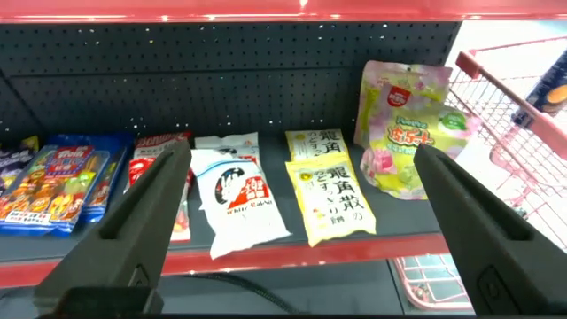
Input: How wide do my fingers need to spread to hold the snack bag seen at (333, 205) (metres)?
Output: Around 0.117 m, I'd say.
